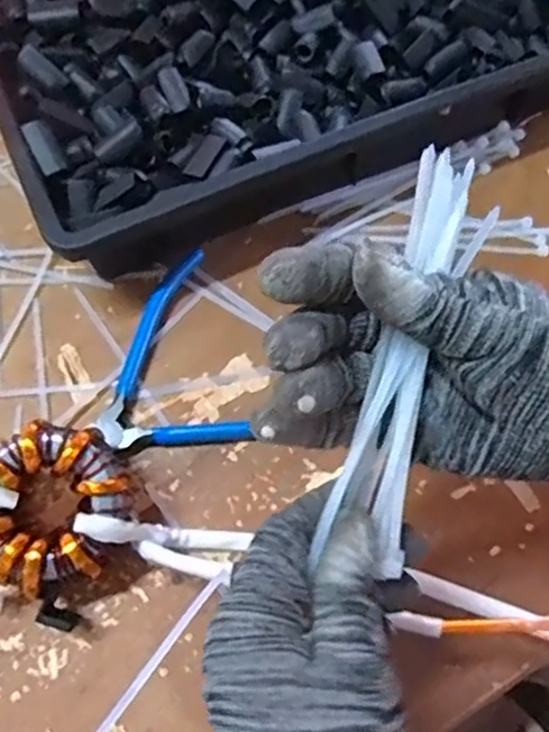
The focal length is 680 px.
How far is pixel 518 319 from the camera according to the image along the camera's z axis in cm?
22.6

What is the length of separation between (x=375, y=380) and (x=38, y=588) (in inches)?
7.80

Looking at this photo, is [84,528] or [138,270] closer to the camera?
[84,528]

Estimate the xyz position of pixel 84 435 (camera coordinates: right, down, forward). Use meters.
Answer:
(-0.093, 0.035, 0.349)

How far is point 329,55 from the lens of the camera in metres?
0.461

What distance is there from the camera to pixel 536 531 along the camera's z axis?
36.7 centimetres

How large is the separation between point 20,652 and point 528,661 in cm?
26.0

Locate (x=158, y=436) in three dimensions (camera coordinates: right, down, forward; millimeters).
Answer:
(-64, 40, 388)

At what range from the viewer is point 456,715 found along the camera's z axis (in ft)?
1.106

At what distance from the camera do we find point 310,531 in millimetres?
245

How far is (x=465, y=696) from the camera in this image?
0.339 metres

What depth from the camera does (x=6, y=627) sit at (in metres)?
0.362

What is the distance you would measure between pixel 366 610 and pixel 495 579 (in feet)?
0.523

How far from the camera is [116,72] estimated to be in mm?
450

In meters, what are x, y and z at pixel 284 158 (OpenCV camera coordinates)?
(0.007, -0.119, 0.397)

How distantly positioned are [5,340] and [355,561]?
0.282 m

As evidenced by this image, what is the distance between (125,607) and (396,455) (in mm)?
190

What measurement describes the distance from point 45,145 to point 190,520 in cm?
22.8

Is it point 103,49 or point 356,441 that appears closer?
point 356,441

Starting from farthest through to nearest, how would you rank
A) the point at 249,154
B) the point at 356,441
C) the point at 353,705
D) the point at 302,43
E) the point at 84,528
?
1. the point at 302,43
2. the point at 249,154
3. the point at 84,528
4. the point at 356,441
5. the point at 353,705

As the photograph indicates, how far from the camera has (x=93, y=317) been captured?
0.429 meters

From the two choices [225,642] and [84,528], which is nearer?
[225,642]

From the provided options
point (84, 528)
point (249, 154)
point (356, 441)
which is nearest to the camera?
point (356, 441)
